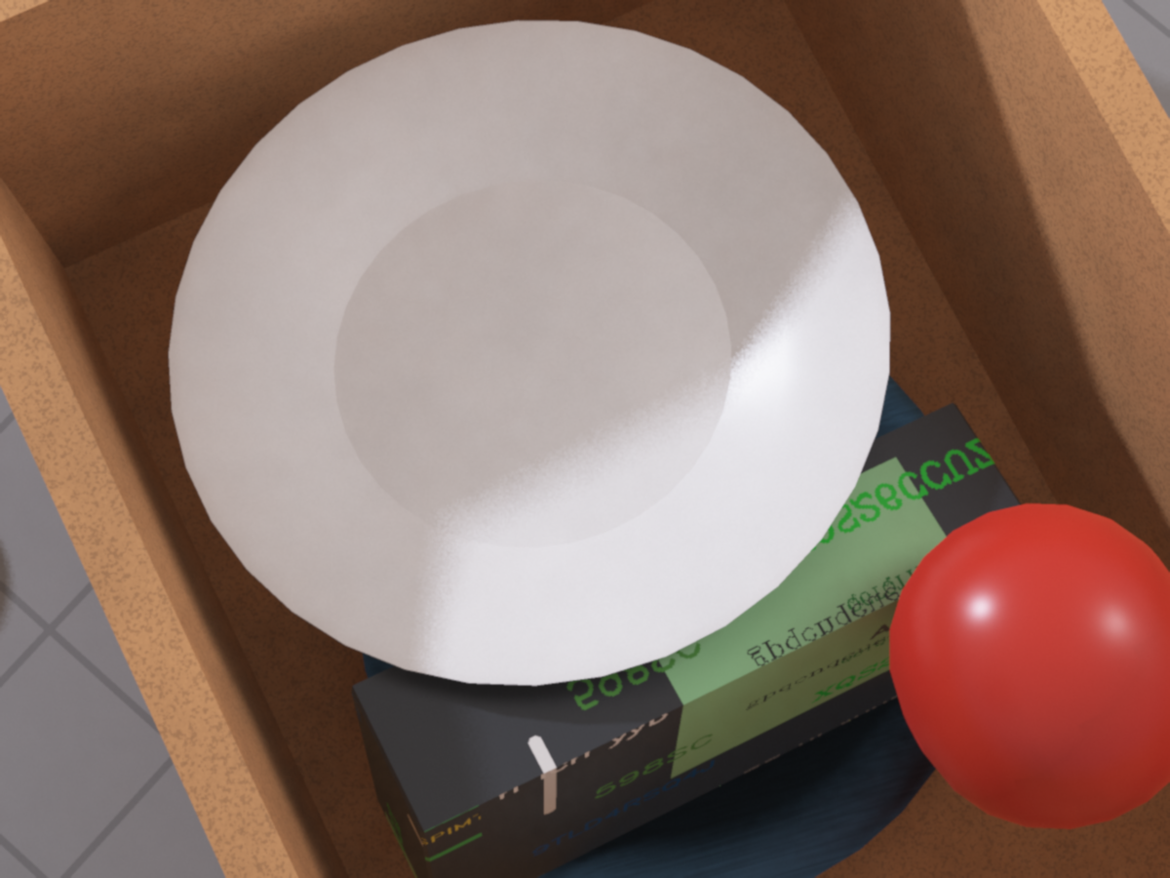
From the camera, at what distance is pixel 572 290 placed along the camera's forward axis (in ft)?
1.832

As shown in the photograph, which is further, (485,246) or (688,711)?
(485,246)

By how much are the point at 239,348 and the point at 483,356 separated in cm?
6.1

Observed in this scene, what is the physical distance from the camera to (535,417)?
1.793 feet

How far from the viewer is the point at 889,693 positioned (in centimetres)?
60.2

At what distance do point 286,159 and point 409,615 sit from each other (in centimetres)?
12.7

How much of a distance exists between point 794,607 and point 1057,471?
14.3 cm

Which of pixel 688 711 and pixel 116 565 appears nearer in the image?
pixel 116 565

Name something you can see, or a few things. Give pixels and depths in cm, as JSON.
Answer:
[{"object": "plate", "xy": [529, 352], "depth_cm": 55.3}]

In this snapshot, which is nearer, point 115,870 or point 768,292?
point 768,292

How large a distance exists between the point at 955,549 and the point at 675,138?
0.139m

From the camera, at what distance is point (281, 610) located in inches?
24.79

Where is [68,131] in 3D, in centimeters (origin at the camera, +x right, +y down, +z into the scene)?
(-13.2, -7.9, 55.9)

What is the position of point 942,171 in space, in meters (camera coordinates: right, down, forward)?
(0.100, -0.075, 0.609)

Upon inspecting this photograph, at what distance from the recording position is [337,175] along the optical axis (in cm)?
56.5

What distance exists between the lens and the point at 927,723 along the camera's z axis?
48.7 centimetres

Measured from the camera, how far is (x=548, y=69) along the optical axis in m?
0.569

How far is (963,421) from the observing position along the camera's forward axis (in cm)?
54.6
